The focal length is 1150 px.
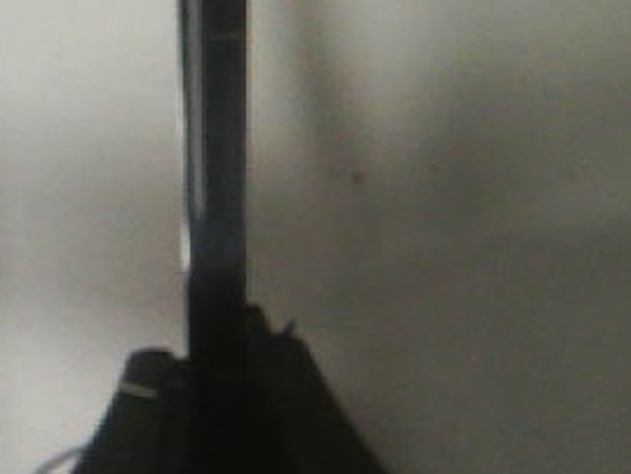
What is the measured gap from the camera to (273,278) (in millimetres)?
136

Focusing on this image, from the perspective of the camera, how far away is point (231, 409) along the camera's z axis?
0.118 meters

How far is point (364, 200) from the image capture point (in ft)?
0.432

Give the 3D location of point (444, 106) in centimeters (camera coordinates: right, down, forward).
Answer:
(1.4, -1.4, 12.7)

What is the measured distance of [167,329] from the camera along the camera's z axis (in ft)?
0.458

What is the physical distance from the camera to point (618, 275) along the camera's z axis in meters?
0.130

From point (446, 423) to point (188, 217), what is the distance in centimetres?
3.8

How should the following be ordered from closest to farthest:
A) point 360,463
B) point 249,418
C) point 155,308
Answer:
point 360,463, point 249,418, point 155,308

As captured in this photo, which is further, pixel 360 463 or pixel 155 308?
pixel 155 308

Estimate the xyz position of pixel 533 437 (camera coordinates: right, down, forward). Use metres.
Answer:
(0.024, 0.022, 0.137)

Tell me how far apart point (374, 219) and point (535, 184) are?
0.059 ft

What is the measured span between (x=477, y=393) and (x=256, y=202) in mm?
33

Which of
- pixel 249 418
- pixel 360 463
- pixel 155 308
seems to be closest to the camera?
pixel 360 463

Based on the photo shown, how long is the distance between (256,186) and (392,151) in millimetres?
16

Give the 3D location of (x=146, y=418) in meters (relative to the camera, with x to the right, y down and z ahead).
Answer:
(-0.014, 0.015, 0.098)

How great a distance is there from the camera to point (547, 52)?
12.4 centimetres

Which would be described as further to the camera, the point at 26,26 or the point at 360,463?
the point at 26,26

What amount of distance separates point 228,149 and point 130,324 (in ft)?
0.089

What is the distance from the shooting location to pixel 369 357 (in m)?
0.137

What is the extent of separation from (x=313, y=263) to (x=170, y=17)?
33mm

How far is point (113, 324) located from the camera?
14.0cm

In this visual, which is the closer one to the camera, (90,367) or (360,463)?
(360,463)

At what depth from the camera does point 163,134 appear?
13.3 centimetres
